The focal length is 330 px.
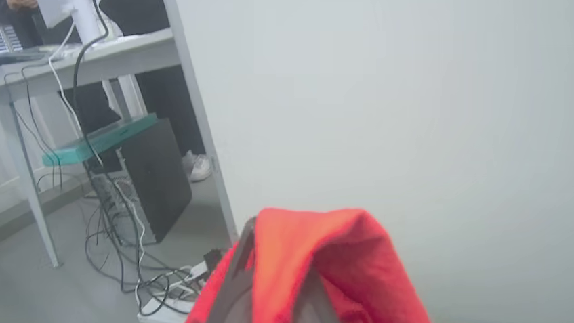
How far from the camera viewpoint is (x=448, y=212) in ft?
1.851

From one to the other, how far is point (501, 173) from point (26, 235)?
90.55 inches

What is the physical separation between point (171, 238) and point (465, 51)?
1.385m

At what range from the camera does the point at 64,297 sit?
1.196 meters

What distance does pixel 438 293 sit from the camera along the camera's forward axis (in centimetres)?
62.4

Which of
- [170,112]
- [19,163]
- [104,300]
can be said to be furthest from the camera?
[170,112]

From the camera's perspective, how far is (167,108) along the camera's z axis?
2065mm

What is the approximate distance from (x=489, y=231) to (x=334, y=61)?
378 mm

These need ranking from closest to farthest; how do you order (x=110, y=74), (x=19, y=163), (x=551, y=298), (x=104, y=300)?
(x=551, y=298) → (x=110, y=74) → (x=104, y=300) → (x=19, y=163)

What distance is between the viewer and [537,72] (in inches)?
17.77

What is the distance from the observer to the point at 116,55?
858mm

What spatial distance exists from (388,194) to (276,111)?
0.251 meters

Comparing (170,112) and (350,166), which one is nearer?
(350,166)

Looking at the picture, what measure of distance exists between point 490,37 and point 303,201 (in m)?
0.398

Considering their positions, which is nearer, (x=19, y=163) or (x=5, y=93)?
(x=5, y=93)

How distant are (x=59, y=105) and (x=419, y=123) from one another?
2525mm

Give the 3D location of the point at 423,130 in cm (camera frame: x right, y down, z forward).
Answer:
(21.3, -4.8, 53.3)

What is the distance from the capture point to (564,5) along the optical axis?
417 mm

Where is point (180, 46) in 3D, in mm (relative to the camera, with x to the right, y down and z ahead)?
(-199, -215, 645)

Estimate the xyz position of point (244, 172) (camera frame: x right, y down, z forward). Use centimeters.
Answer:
(-8.9, 2.3, 70.2)

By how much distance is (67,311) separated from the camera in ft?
3.654

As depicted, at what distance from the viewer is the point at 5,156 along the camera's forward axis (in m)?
2.037

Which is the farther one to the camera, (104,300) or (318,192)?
(104,300)
